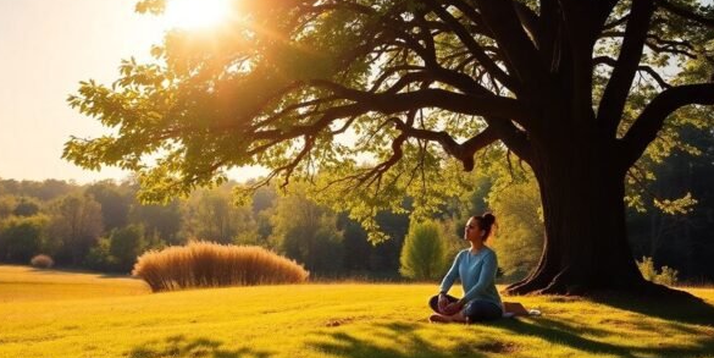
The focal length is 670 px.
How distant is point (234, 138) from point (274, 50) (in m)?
1.66

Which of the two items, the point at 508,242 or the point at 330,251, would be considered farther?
the point at 330,251

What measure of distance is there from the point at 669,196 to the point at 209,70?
6065 cm

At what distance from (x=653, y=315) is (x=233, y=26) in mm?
7840

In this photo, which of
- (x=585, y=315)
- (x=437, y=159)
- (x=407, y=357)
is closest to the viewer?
(x=407, y=357)

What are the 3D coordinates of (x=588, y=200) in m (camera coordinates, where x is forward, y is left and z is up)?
(12.52, -4.29, -0.41)

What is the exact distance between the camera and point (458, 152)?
14336 millimetres

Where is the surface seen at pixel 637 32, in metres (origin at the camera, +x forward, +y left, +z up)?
(12.32, -5.11, 2.67)

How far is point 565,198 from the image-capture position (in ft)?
41.6

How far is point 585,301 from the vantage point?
11.5 metres

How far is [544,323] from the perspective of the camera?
29.2 feet

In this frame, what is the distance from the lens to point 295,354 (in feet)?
22.8

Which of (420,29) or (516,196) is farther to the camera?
(516,196)

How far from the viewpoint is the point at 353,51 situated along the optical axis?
12070 millimetres

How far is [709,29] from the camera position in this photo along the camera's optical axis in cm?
1552

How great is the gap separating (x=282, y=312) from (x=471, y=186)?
886cm

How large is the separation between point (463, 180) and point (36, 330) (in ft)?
41.3

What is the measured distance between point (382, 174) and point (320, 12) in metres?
5.69

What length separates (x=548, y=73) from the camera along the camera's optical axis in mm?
12932

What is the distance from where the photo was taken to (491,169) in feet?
65.0

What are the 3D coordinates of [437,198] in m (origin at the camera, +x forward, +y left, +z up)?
(18.92, -2.27, -0.55)

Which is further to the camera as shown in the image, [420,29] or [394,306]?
[420,29]

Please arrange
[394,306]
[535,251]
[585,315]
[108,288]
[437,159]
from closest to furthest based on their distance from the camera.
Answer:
[585,315] < [394,306] < [437,159] < [108,288] < [535,251]
